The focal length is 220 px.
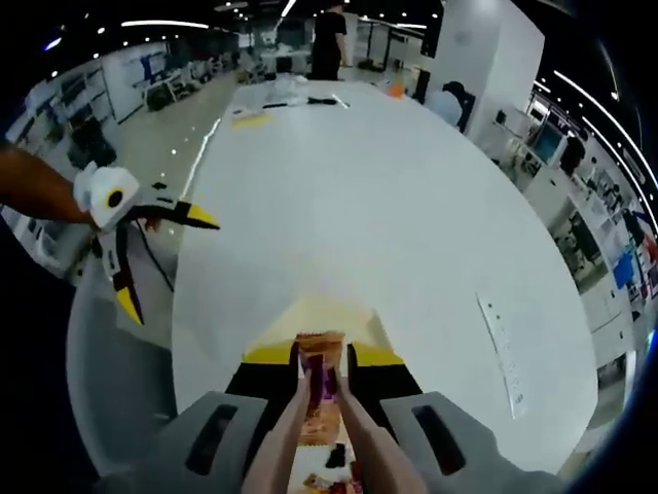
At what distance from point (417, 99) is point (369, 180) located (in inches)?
128.30

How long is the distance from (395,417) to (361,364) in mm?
35

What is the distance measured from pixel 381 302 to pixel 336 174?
0.347m

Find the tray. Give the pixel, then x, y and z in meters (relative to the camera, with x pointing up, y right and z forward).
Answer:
(319, 312), at (-0.097, -0.009, 0.322)

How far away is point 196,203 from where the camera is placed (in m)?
0.458

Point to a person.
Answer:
(330, 42)

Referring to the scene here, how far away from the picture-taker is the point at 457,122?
191.6 cm

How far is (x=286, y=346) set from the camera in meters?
0.102

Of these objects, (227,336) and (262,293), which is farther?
(262,293)

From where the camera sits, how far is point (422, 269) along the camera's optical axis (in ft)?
1.293

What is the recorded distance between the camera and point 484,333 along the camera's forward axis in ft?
1.036

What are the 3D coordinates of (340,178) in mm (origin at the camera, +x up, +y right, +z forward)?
(177, 39, 533)

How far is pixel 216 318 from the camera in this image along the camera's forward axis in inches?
12.34

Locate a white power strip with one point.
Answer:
[501, 341]

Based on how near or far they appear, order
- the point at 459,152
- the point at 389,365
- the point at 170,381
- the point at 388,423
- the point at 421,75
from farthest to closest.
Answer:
the point at 421,75 > the point at 459,152 > the point at 170,381 > the point at 389,365 > the point at 388,423

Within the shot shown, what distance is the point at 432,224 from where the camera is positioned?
46.4 centimetres

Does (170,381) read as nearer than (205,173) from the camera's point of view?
Yes

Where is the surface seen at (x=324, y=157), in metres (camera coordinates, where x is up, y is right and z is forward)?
(0.258, -0.003, 0.585)

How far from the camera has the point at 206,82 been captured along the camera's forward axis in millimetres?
4035

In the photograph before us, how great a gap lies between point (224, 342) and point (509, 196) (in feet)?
3.241
